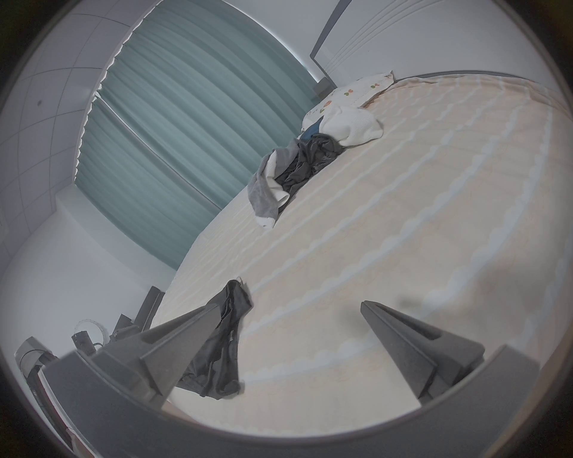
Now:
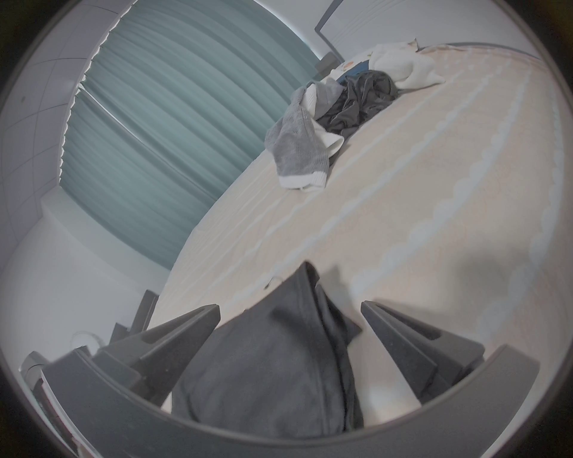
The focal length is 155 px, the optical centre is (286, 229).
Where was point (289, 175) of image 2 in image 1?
[257, 216]
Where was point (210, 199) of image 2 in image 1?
[215, 207]
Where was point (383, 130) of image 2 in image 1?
[313, 190]
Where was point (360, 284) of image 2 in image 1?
[263, 282]
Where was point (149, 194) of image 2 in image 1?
[160, 200]
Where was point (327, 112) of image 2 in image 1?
[285, 171]
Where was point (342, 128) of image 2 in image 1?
[293, 183]
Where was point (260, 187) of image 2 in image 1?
[248, 213]
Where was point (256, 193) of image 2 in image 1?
[244, 217]
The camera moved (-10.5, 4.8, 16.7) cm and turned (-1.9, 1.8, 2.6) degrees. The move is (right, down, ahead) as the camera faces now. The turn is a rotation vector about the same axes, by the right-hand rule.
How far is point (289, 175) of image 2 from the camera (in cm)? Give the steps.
In image 1: (257, 216)
Lens distortion: small
With the camera's turn undone = (257, 216) rotated by (1.9, -1.8, -2.6) degrees = (251, 212)
Shift in x = 251 - 289 = -38 px
Pixels from centre = 251 - 286 = -35 px
Depth = (focal length * move right - pixels from centre * move ahead) / shift = (155 * (-10.5) - (-35) * 16.7) / (-38) = (-1627.5 - (-584.5)) / (-38) = -1043 / (-38) = 27.4 cm
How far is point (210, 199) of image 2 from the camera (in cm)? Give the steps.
In image 1: (215, 207)
Lens distortion: small
With the camera's turn undone = (215, 207) rotated by (1.9, -1.8, -2.6) degrees = (208, 205)
Shift in y = 205 - 199 = 6 px, too small to triangulate
Estimated depth ≈ 158.3 cm
